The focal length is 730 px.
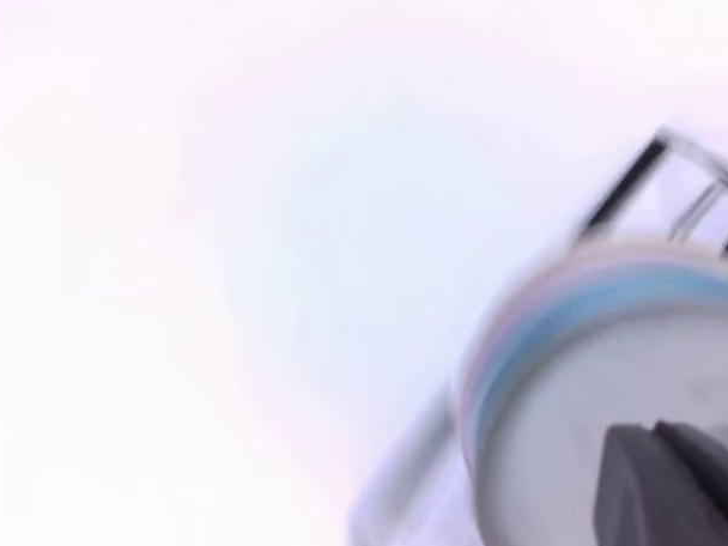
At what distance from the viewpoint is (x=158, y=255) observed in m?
0.443

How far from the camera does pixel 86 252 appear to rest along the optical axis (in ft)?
1.458

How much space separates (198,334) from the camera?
1.452 ft

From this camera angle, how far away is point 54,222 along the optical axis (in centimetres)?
44.5
